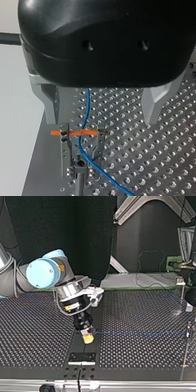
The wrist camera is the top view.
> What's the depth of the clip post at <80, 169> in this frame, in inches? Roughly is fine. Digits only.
8
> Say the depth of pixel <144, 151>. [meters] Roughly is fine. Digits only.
0.37
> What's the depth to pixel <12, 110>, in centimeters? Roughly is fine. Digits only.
43
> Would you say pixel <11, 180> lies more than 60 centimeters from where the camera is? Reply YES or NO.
NO.
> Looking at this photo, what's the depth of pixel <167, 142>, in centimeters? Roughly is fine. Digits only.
39
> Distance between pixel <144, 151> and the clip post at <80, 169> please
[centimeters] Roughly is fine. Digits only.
19
